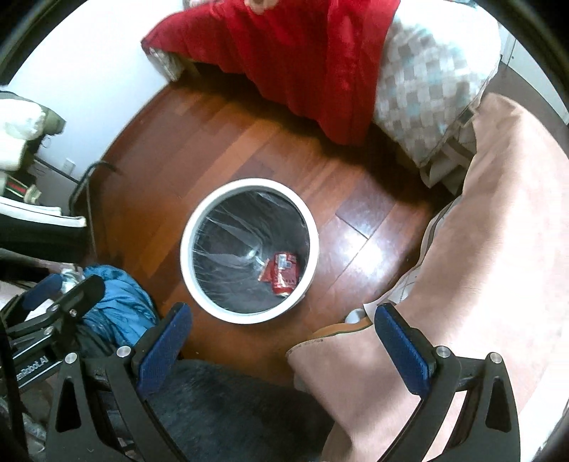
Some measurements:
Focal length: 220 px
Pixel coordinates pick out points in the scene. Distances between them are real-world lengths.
Point column 131, row 155 and point column 187, row 280 are 1.056 m apart.
From where the picture was taken, point column 187, row 280 is about 0.353 m away.
Ranking point column 131, row 155 and point column 166, row 245 by depth, the farther comes out as point column 131, row 155.
The distance from the camera to point column 346, row 173 is 0.620 m.
